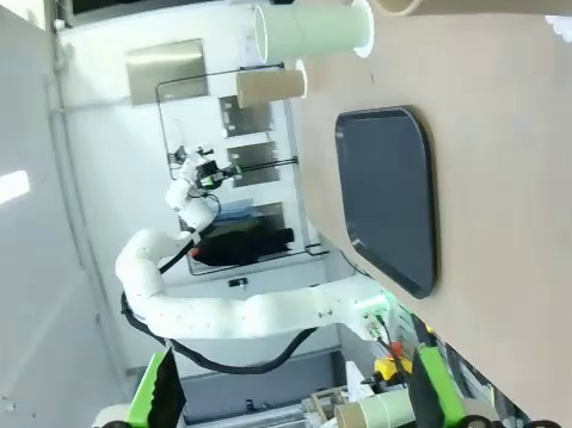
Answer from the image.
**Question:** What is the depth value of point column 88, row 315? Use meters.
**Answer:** 3.896m

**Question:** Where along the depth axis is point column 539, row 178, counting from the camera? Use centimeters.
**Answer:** 32.7cm

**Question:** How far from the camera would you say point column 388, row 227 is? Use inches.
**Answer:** 26.3in

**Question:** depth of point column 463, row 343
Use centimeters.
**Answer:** 49.0cm

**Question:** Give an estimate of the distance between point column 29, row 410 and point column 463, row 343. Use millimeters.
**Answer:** 2790mm

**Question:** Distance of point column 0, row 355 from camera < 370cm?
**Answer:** Yes

